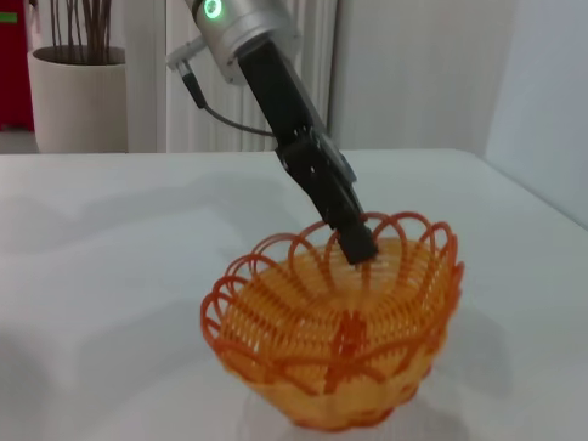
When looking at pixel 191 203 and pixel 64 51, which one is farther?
pixel 64 51

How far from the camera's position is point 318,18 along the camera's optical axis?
1618 mm

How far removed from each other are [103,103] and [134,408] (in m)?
1.962

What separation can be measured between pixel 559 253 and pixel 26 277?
0.441 meters

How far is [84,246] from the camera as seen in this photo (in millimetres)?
601

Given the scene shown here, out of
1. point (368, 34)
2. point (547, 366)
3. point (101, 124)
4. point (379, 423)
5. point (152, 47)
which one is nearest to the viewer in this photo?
point (379, 423)

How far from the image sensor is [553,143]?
753mm

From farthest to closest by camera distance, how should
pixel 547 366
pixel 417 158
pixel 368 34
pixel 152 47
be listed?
pixel 152 47 → pixel 368 34 → pixel 417 158 → pixel 547 366

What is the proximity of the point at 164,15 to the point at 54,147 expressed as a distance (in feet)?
2.525

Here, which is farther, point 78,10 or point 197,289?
point 78,10

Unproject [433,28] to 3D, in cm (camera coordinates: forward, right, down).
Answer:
(116.0, 21.5, -29.7)

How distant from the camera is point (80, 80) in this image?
87.16 inches

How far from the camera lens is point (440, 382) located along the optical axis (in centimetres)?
45.5

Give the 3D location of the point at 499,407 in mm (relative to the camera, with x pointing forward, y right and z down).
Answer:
(435, 122, 111)

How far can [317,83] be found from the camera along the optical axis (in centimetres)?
168.4

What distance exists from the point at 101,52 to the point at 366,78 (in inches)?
48.25

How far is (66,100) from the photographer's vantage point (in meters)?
2.248

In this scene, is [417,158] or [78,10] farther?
[78,10]

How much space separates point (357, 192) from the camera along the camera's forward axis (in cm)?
75.0

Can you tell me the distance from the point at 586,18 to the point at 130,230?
1.521 ft

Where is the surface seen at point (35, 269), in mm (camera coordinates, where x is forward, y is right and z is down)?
(561, -197, 37)

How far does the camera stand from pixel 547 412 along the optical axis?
43.4 centimetres

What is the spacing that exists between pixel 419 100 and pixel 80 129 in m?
1.379
